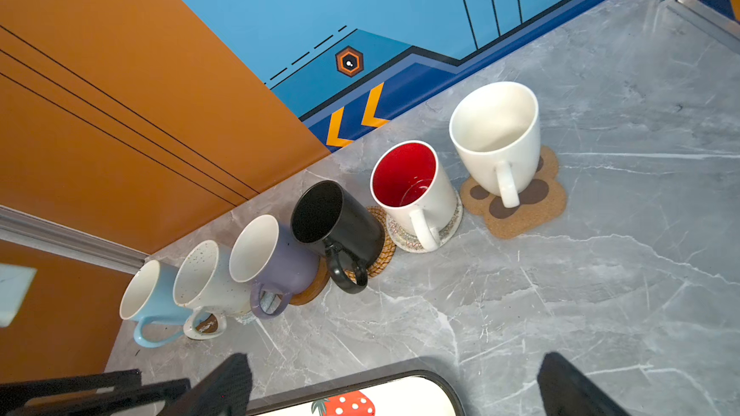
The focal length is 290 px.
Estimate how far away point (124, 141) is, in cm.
50.0
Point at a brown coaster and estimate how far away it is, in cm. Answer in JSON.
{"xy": [542, 199], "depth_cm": 31.9}
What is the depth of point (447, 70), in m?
0.492
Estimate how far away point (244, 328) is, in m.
0.455
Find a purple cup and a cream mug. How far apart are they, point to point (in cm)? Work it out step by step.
Purple cup: at (270, 261), depth ≈ 34.9 cm
Cream mug: at (205, 289), depth ≈ 38.1 cm
Difference in the image plane ≈ 10.8 cm
Depth difference = 38.1 − 34.9 = 3.2 cm
Total distance = √(difference in the image plane² + depth difference²) = √(10.8² + 3.2²) = 11.3 cm
